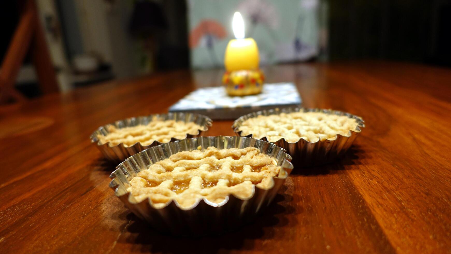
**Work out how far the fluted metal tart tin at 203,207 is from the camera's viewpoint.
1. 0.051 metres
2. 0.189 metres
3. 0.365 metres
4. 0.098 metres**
2

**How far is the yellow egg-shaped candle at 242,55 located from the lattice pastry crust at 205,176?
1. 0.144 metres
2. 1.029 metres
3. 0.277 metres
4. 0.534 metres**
3

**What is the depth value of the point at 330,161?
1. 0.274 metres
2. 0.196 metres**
1

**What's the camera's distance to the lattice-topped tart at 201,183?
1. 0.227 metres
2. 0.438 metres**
1

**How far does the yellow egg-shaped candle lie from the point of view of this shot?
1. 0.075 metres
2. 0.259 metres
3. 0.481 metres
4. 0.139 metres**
3

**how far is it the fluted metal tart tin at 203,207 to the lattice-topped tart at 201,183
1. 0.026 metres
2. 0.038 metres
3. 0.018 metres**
2

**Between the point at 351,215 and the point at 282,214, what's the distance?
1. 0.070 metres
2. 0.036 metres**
2

